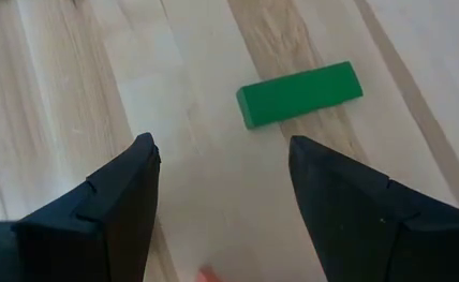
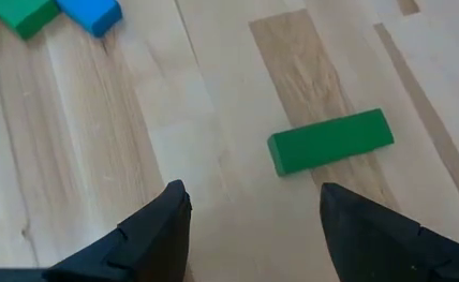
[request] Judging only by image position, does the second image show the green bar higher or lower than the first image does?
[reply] lower
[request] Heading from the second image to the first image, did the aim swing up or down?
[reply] down
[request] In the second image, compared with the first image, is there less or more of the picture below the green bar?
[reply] less
